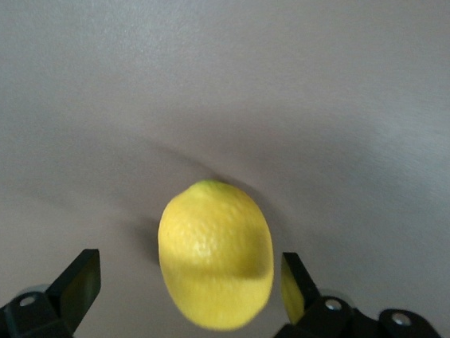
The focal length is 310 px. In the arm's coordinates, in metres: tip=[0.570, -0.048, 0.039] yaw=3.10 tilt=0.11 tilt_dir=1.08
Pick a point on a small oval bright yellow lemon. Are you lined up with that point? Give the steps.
Small oval bright yellow lemon: pixel (216, 251)
Where the gripper would land: (190, 266)
Error right in the image ≈ 0.014 m
Error up in the image ≈ 0.020 m
Image right, in the arm's axes = (cos(yaw), sin(yaw)) = (cos(3.10), sin(3.10)) = (-0.999, 0.042)
Image up, in the arm's axes = (-sin(yaw), cos(yaw)) = (-0.042, -0.999)
Move = error right · image right + error up · image up = 0.014 · (-0.999, 0.042) + 0.020 · (-0.042, -0.999) = (-0.015, -0.019) m
Goal = tip + move = (0.570, -0.048) + (-0.015, -0.019) = (0.555, -0.067) m
Length of the move = √((-0.015)² + (-0.019)²) = 0.024 m
Lined up (within 0.02 m)? 0.024 ≥ 0.02, so no
